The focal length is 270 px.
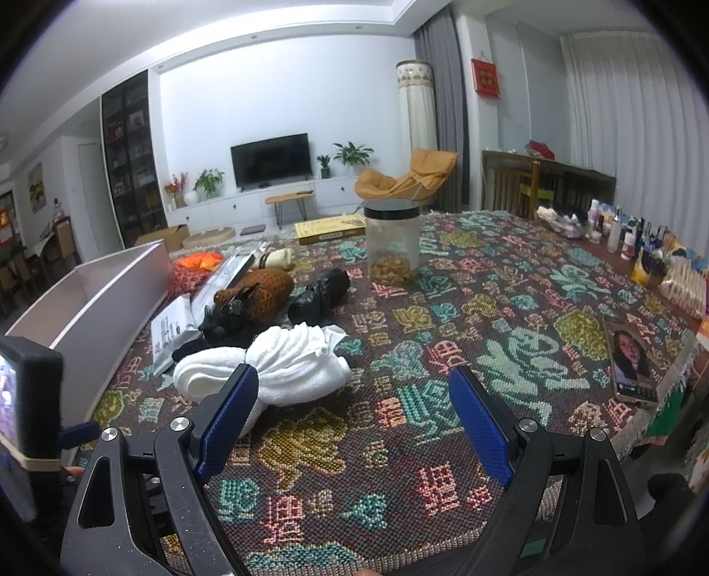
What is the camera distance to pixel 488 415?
74mm

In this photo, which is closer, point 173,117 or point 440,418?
point 440,418

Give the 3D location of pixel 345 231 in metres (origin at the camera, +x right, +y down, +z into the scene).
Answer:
(-0.012, -0.142, 0.623)

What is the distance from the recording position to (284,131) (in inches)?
99.47

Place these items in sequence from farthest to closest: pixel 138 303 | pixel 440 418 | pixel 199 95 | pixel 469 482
pixel 199 95 → pixel 138 303 → pixel 440 418 → pixel 469 482

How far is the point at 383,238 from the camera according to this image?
0.383 m

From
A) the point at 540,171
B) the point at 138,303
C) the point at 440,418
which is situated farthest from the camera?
the point at 540,171

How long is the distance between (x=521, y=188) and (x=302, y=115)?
7.533 ft

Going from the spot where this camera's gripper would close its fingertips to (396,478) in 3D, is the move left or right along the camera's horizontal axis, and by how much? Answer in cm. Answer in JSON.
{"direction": "right", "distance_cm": 3.2}

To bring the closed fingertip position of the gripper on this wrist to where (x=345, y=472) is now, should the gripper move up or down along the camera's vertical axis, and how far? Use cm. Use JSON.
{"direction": "down", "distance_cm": 9.5}

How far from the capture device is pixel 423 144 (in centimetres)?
248.0

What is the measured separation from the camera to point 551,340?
26.2cm

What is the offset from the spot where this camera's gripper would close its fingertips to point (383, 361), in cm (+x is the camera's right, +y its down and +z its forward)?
(3.2, 3.3, 14.6)

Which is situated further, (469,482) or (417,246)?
(417,246)

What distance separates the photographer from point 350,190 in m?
2.798

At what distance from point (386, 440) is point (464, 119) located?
2.804 m

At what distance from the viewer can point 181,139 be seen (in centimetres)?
232.3

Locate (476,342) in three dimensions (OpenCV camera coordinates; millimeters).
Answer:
(140, 55, 282)

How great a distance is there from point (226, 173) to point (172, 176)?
0.710m

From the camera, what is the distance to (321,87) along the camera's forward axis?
7.678ft

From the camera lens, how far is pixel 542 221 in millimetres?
834

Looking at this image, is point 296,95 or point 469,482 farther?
point 296,95

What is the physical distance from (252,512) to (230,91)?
3.400 m

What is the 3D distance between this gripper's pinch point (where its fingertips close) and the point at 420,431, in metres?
0.112

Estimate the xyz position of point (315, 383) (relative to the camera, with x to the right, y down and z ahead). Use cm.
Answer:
(-2.8, 7.1, 20.5)

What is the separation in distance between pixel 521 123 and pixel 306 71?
2.353m

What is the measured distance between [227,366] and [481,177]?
8.851 ft
